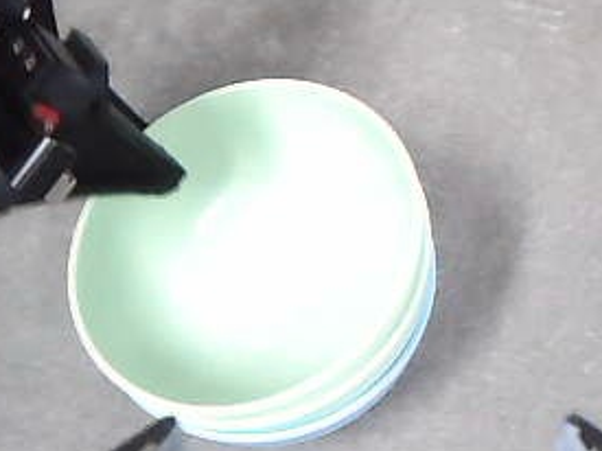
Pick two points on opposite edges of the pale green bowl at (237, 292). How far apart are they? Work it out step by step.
Physical size ≈ 13.3 cm
Opposite edges: (85, 347), (407, 156)
Size in pixels = √((407 − 85)² + (347 − 156)²) = 374 px
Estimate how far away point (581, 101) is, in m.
0.468
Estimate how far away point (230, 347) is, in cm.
39.5
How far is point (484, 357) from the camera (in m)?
0.413
